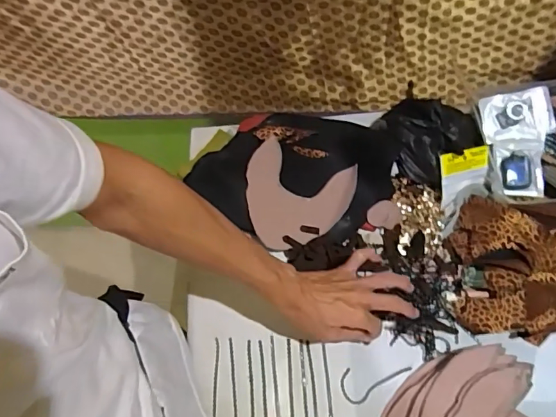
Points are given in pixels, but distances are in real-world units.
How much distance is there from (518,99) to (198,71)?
53.1cm

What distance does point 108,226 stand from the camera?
16.63 inches

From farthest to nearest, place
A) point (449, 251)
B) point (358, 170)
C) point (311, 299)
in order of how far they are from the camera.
point (358, 170) > point (449, 251) > point (311, 299)

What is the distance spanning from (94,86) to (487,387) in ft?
2.671

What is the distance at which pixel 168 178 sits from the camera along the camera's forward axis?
1.409 feet

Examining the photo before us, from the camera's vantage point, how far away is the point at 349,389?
620mm

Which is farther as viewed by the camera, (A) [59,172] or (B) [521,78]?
(B) [521,78]

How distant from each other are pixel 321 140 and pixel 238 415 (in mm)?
424

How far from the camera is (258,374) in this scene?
0.639 metres

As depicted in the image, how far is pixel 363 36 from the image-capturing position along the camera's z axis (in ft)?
2.425

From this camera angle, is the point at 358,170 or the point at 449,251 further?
the point at 358,170

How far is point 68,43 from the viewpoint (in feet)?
2.542

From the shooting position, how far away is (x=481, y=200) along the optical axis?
644mm

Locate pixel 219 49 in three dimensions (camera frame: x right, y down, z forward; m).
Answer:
(-0.098, -0.265, 0.775)

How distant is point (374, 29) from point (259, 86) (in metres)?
0.238

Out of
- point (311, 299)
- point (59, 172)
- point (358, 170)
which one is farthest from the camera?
point (358, 170)

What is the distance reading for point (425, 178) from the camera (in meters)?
0.692

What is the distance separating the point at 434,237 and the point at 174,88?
0.544 m

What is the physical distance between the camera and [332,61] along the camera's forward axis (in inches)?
31.29

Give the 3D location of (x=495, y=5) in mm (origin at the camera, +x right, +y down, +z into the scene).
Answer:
(320, -298, 665)

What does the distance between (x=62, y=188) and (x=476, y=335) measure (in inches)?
21.63

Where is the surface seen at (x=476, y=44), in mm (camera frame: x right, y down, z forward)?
(325, -267, 741)

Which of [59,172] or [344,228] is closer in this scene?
[59,172]
